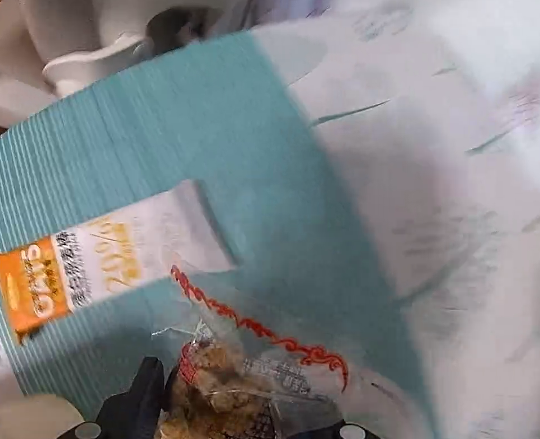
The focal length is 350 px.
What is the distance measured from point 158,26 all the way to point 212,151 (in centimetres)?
18.9

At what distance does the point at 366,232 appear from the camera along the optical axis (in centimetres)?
20.3

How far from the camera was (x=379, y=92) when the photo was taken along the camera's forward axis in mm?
238

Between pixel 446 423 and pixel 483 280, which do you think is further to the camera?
pixel 483 280

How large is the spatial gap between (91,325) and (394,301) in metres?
0.17

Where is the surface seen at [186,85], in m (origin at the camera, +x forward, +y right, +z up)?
(0.204, -0.049, 0.087)

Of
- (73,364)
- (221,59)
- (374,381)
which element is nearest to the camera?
(73,364)

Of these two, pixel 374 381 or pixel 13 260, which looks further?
pixel 374 381

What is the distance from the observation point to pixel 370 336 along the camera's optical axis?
0.612 ft

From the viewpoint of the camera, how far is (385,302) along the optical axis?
194 millimetres

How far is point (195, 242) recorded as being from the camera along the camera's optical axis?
0.583 feet

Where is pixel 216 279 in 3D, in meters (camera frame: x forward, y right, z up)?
(0.176, -0.028, -0.031)

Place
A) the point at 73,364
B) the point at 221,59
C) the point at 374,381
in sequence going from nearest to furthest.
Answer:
the point at 73,364, the point at 374,381, the point at 221,59

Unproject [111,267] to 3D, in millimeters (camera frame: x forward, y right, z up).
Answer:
(165, -82, -23)

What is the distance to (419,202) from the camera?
0.22m

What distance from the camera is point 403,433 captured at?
6.90 inches

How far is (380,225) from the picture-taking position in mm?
207

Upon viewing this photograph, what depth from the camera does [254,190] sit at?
194 mm

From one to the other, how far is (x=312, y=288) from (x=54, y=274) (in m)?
0.14

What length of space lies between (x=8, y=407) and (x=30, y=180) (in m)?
0.14

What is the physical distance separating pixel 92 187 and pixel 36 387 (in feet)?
0.39

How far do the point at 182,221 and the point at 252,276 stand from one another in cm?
4.7
